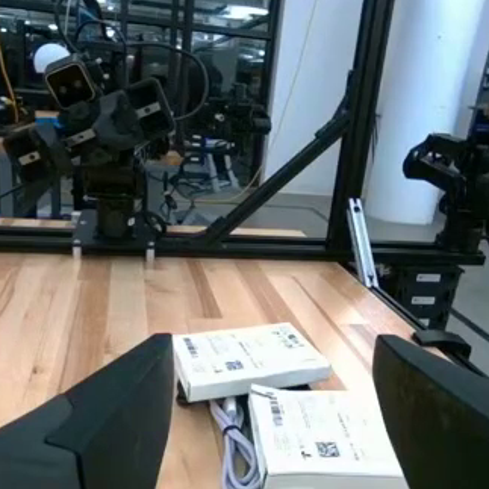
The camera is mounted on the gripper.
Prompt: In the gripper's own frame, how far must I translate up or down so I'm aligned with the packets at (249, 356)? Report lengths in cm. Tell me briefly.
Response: Move the gripper 14.9 cm down.

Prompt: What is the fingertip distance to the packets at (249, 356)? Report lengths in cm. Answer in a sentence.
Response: Right now, the packets at (249, 356) are 30.2 cm from the gripper tips.

